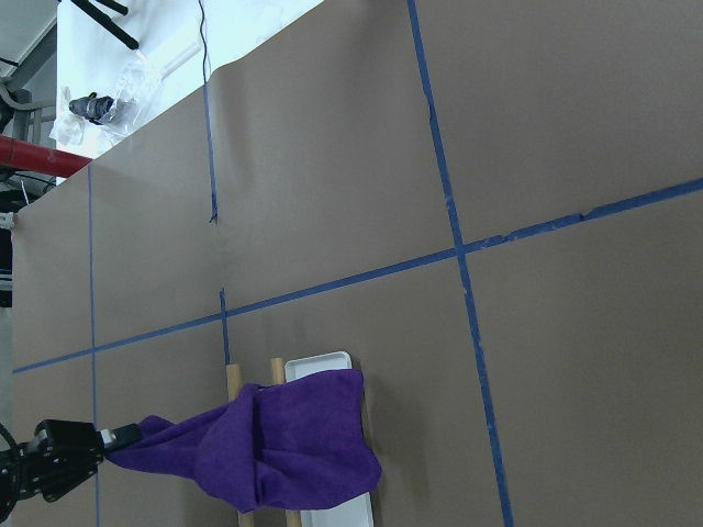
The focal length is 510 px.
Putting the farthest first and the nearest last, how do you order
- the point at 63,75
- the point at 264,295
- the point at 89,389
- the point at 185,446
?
the point at 63,75 > the point at 89,389 > the point at 264,295 > the point at 185,446

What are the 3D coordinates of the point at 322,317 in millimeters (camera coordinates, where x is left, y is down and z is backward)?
(40, 74, -668)

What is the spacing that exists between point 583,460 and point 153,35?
1.204m

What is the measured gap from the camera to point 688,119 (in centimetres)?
44.0

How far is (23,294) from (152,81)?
61.6cm

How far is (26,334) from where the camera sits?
121.5 centimetres

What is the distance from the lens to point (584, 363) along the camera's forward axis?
1.545ft

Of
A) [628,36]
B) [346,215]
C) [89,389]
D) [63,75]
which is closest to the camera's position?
[628,36]

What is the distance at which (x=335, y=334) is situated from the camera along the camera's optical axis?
0.652 meters

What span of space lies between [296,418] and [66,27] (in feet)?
4.736

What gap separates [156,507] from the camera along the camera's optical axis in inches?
33.14

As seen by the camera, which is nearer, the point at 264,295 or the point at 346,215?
the point at 346,215

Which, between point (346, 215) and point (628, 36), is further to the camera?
point (346, 215)

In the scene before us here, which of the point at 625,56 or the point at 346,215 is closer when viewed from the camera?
the point at 625,56

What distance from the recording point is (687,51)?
1.460 feet

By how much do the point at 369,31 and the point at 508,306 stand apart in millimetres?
401

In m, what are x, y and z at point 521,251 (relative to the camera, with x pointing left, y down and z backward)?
(-0.171, -0.010, -0.517)

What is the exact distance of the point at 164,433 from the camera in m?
0.540

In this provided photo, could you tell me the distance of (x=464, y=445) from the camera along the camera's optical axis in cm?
53.3

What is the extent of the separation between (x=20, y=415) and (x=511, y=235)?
1.225 metres

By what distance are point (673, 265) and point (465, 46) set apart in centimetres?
32.3

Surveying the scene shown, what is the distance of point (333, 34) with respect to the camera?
27.72 inches

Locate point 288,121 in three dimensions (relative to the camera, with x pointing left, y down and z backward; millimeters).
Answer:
(94, -206, -743)
